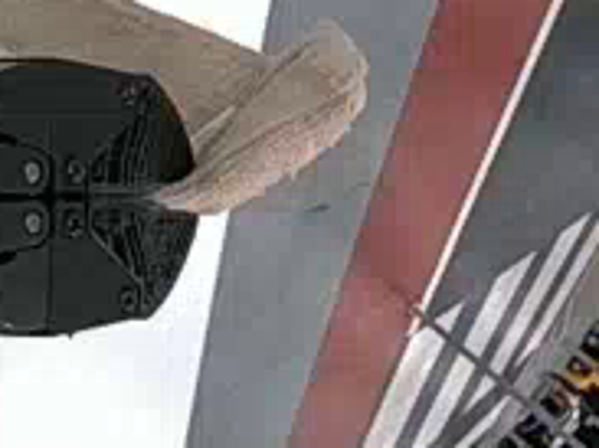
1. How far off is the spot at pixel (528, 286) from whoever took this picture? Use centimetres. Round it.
Approximately 547 centimetres.
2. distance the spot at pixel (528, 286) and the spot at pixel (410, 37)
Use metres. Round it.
Straight line: 3.68 metres.
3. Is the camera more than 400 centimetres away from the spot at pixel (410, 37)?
no
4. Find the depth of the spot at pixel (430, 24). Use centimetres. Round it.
230 centimetres from the camera.
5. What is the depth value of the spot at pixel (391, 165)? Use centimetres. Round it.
I'd estimate 272 centimetres.
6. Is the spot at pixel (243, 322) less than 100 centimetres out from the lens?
no
